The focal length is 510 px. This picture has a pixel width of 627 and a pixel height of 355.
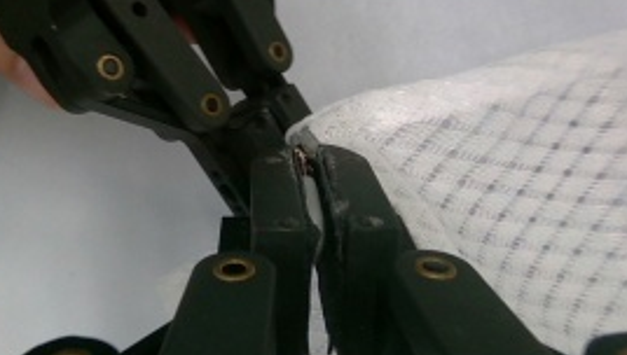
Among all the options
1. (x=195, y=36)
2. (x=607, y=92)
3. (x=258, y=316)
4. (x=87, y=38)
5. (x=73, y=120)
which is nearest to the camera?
(x=258, y=316)

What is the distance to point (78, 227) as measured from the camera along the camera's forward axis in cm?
17.8

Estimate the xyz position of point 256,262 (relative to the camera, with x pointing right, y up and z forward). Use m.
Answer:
(-0.008, -0.012, 0.070)

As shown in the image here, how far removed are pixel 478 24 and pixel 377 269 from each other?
0.447 feet

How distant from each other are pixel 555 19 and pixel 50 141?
194 mm

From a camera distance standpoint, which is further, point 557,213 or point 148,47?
point 557,213

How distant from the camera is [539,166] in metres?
0.15

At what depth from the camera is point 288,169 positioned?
0.308 ft

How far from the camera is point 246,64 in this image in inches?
4.96

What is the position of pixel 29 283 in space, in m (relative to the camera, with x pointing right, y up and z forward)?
(-0.101, -0.038, 0.172)

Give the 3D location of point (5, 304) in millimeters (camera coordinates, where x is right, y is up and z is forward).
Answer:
(-108, -45, 171)

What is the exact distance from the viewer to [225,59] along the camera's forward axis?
13.0cm

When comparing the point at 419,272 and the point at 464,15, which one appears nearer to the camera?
the point at 419,272

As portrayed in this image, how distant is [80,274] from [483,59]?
156 millimetres

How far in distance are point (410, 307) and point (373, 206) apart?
0.02 metres

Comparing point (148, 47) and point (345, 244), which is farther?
point (148, 47)

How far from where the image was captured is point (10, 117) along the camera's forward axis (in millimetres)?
209

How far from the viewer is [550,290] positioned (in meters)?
0.14

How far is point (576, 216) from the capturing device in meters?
0.15

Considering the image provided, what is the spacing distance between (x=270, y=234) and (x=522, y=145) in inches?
4.42

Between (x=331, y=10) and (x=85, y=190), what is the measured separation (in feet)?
0.38

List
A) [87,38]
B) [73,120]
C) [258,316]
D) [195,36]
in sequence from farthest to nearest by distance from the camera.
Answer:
1. [73,120]
2. [195,36]
3. [87,38]
4. [258,316]

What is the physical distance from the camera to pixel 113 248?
0.17m
